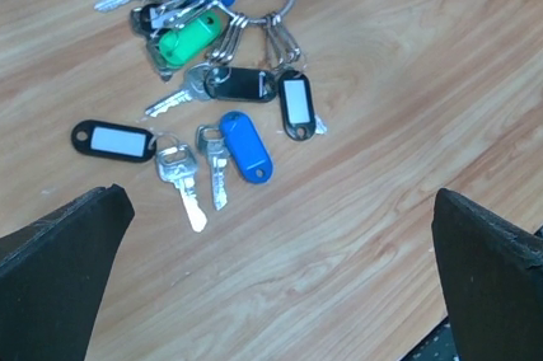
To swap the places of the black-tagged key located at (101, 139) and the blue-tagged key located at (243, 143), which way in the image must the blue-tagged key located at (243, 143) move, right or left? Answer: left
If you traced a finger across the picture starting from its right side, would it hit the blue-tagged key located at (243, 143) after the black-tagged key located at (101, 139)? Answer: no
